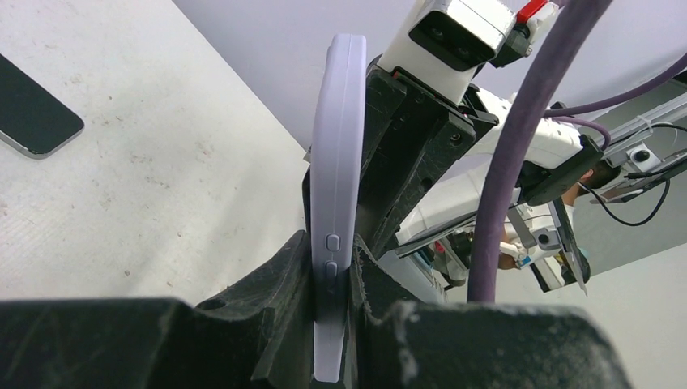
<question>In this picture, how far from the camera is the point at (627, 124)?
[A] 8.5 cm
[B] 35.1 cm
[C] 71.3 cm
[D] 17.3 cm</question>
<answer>[C] 71.3 cm</answer>
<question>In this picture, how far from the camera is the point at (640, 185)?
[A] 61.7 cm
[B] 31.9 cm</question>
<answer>[A] 61.7 cm</answer>
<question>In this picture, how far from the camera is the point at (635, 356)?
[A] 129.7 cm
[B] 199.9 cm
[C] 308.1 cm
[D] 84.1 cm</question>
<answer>[B] 199.9 cm</answer>
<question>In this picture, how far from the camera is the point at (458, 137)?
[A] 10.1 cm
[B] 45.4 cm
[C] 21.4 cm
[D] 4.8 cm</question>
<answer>[C] 21.4 cm</answer>
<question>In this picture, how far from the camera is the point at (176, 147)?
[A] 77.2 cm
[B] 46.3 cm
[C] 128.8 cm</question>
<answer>[B] 46.3 cm</answer>
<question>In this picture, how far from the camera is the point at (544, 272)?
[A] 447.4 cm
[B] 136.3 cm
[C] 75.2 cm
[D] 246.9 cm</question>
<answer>[D] 246.9 cm</answer>
